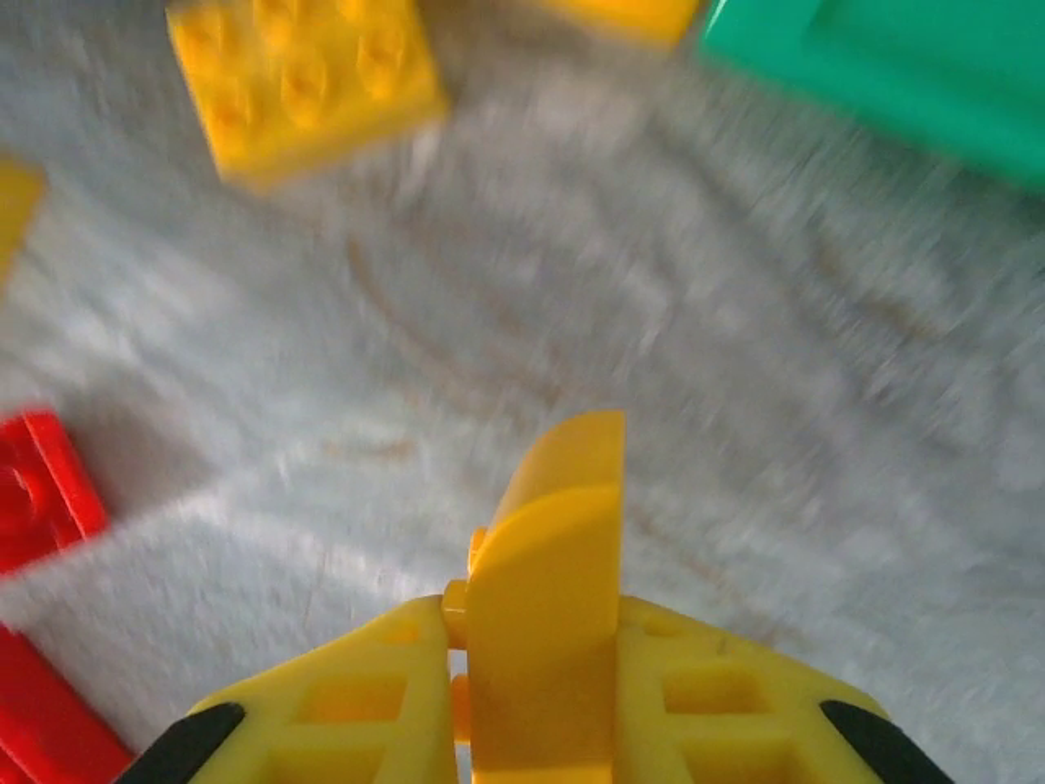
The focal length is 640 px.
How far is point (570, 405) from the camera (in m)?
0.148
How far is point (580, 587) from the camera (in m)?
0.076
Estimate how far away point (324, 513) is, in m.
0.155
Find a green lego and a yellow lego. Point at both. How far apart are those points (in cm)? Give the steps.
Green lego: at (944, 74), depth: about 10.2 cm
Yellow lego: at (299, 82), depth: about 12.4 cm
Difference in the image plane: about 11.2 cm
Depth difference = 12.4 - 10.2 = 2.2 cm
Total distance = sqrt(difference in the image plane^2 + depth difference^2) = sqrt(11.2^2 + 2.2^2) = 11.4 cm
